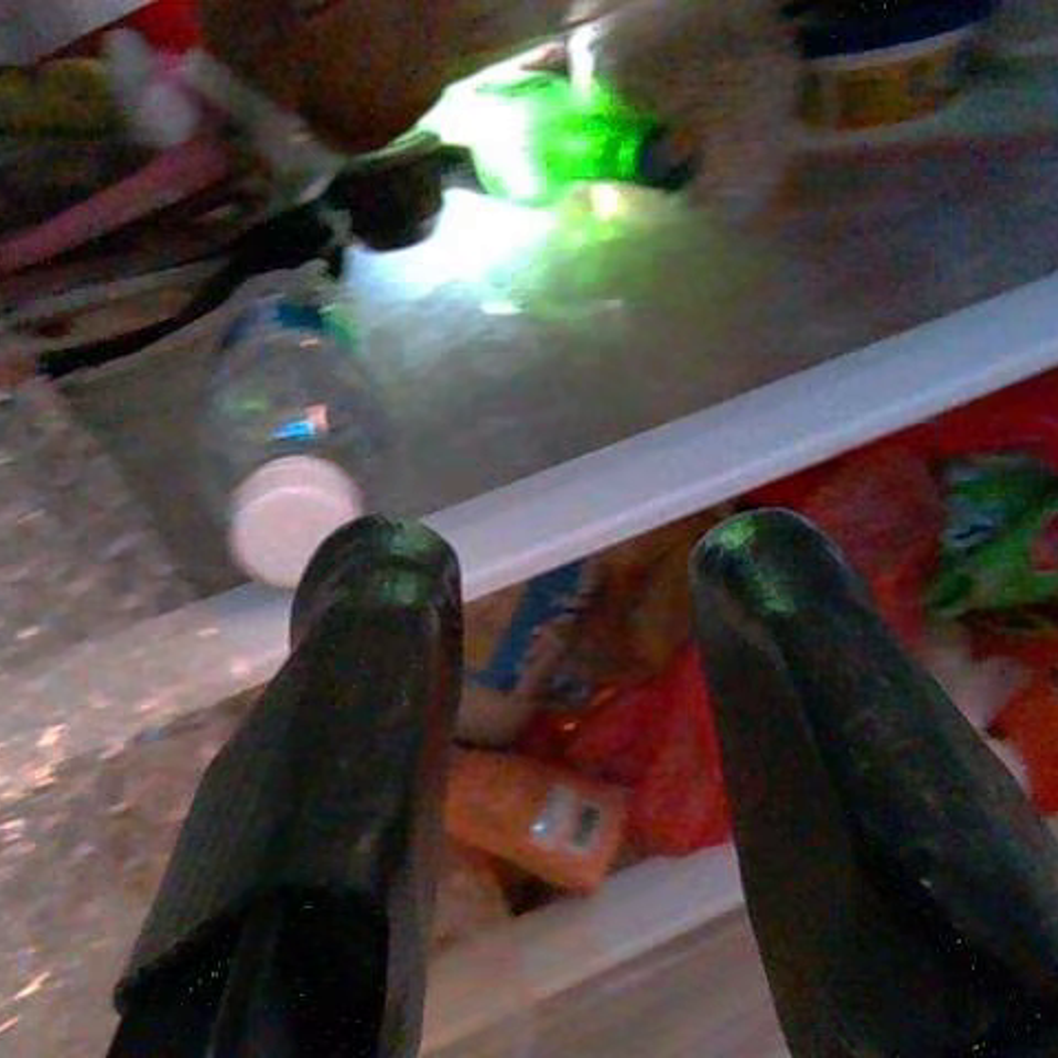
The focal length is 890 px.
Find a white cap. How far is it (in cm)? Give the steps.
Location: (298, 497)
Edges: (241, 565), (333, 464)
Size in the image = √((333 − 241)² + (565 − 464)²) = 137 px
Real size ≈ 3.2 cm
Distance = focal length × real size ÷ size in the image = 890 × 3.2 ÷ 137 = 20.8 cm
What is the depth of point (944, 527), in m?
0.350
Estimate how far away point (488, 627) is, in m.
0.360
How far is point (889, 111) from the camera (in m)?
0.458
